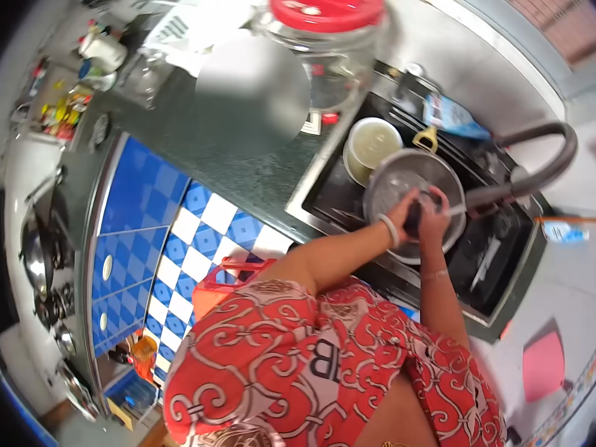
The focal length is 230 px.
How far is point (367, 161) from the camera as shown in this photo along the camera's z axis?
61.3 centimetres

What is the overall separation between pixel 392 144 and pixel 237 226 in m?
0.985

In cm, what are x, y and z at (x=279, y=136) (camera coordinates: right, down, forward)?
(-4.5, -20.4, 50.9)

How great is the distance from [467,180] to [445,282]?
0.338 meters

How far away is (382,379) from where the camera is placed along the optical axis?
6.41 inches

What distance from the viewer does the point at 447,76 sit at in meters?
0.374

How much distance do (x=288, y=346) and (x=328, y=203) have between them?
58.4 cm

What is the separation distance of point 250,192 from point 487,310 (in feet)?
2.562

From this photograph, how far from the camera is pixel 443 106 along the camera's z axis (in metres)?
0.411

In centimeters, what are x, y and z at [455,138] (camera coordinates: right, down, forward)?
(40.9, -22.1, 46.4)

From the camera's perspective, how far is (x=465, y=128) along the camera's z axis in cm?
41.7

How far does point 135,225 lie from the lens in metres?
1.322

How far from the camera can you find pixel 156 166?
52.46 inches

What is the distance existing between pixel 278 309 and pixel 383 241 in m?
0.265

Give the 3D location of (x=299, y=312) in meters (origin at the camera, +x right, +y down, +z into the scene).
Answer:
(0.001, 0.088, 0.215)

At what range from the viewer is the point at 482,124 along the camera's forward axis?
1.285ft

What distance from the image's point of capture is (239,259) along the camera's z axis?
4.338ft
